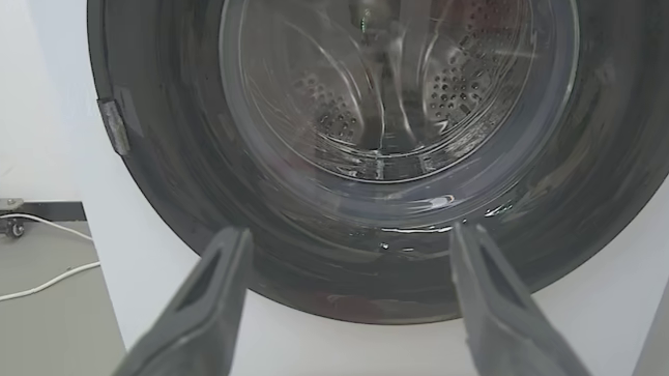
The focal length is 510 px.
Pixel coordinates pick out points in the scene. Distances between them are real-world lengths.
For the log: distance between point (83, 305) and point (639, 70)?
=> About 940 millimetres
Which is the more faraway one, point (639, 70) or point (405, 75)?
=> Point (405, 75)
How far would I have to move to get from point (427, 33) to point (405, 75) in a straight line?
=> About 41 millimetres
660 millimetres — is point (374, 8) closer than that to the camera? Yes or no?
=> Yes
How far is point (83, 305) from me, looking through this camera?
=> About 941 millimetres
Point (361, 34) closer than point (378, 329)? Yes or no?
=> Yes
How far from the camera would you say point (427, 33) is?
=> About 455 millimetres
